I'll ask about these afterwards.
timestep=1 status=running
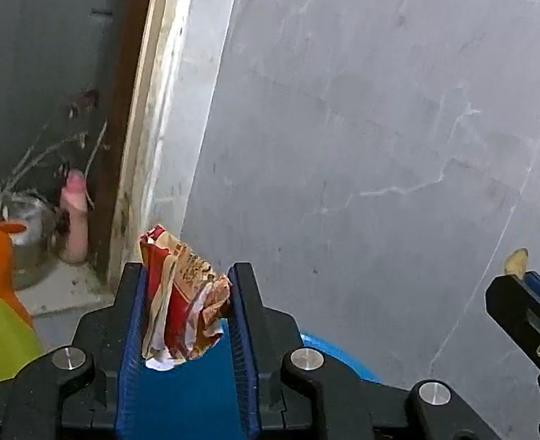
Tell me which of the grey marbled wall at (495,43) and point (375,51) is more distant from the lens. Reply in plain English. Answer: That's point (375,51).
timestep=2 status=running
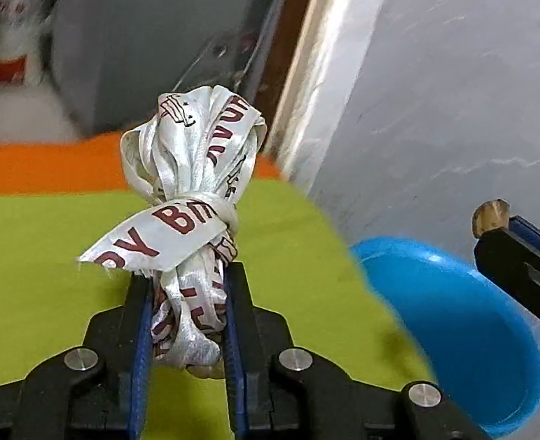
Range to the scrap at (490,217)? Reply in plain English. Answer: The depth is 151 millimetres.
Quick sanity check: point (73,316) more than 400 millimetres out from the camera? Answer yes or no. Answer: no
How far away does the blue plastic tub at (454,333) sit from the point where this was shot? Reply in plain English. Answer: About 508 millimetres.
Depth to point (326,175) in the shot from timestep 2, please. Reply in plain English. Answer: Point (326,175) in the shot from timestep 2 sits about 1081 millimetres away.
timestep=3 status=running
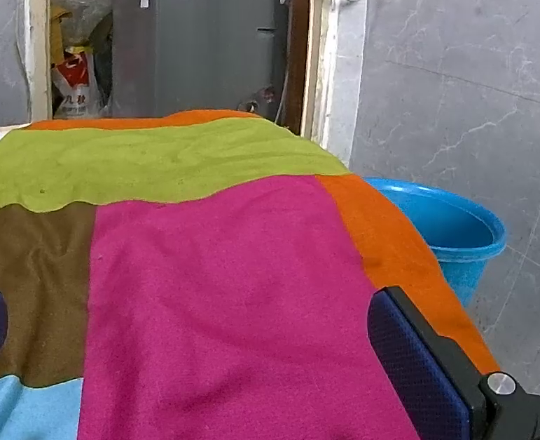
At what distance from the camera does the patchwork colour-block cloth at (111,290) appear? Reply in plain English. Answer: About 207 millimetres.
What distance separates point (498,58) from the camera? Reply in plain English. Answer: Its depth is about 761 millimetres.
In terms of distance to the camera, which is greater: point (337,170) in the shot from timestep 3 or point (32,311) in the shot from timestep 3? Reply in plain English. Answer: The more distant is point (337,170) in the shot from timestep 3.
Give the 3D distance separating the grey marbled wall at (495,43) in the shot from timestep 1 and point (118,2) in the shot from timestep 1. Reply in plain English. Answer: Close to 914 millimetres.
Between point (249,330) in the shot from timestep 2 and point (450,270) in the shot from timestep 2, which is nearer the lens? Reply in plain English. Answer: Point (249,330) in the shot from timestep 2, I think.
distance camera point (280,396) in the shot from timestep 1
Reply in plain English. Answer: Depth: 79 millimetres.
